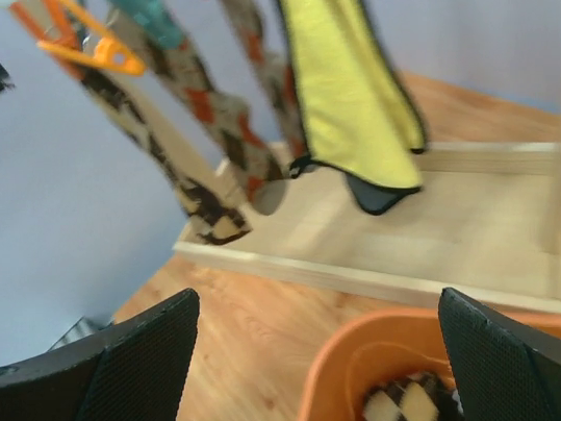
sideways move needed to align with the orange basket located at (383, 346)?
[A] 6.0 cm left
[B] 6.0 cm right
[B] 6.0 cm right
lateral offset of the orange clip located at (112, 56) from the gripper fingers?
[A] 13.9 cm right
[B] 13.9 cm left
[B] 13.9 cm left
Would a 5 cm advance of the TCP along its approach vector fall short of the orange basket located at (383, 346)?
[A] Yes
[B] No
[A] Yes
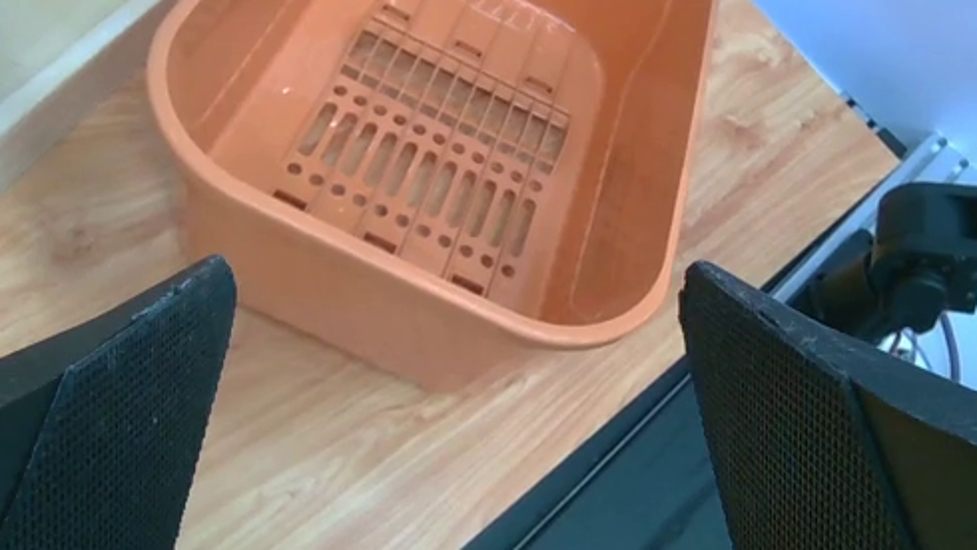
sideways move needed to align with the orange basket located at (423, 88)?
[A] 3.0 cm left
[B] 3.0 cm right
[A] 3.0 cm left
Would a 10 cm advance of the TCP along its approach vector fall short of the orange basket located at (423, 88)?
[A] No
[B] Yes
[B] Yes
